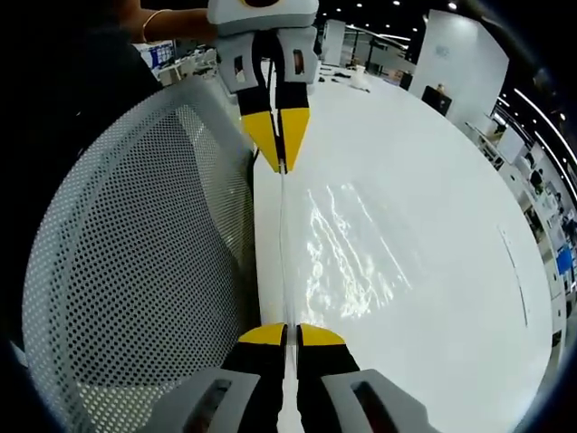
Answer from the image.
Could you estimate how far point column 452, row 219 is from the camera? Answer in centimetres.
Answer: 25.4 cm
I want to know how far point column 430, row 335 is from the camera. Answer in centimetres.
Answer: 14.2 cm
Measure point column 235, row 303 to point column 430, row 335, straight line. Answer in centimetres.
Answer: 22.5 cm
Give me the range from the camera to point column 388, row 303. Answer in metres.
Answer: 0.169 m
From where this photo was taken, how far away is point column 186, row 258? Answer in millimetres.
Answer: 148 mm
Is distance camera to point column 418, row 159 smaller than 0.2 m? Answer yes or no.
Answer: no
